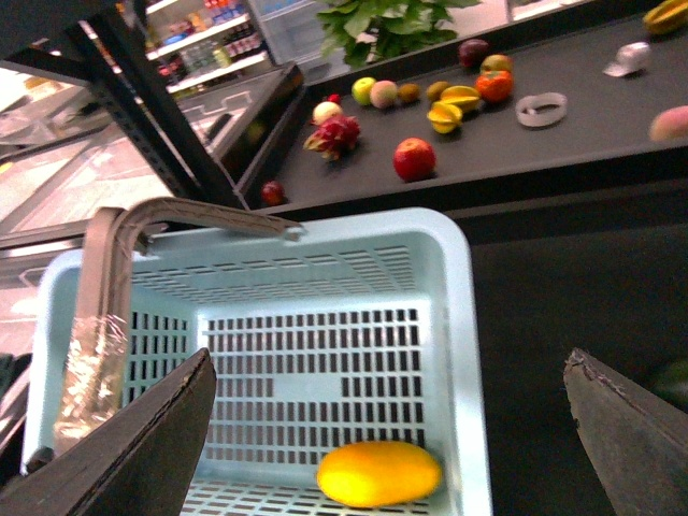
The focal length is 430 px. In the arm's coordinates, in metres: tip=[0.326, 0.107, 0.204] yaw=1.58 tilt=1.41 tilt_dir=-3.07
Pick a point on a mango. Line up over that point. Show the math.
Mango: at (377, 474)
Going straight down, the gripper lands: below the picture
Error right in the picture ≈ -0.099 m
Error up in the picture ≈ 0.113 m
Picture right, in the arm's axes = (cos(yaw), sin(yaw)) = (cos(1.58), sin(1.58)) = (-0.009, 1.000)
Picture up, in the arm's axes = (-sin(yaw), cos(yaw)) = (-1.000, -0.009)
Move = error right × picture right + error up × picture up = -0.099 × (-0.009, 1.000) + 0.113 × (-1.000, -0.009) = (-0.112, -0.100) m
Target = tip + move = (0.326, 0.107) + (-0.112, -0.100) = (0.214, 0.007) m
Length of the move = √((-0.112)² + (-0.100)²) = 0.150 m
Lined up already (within 0.02 m)? 0.150 ≥ 0.02, so no
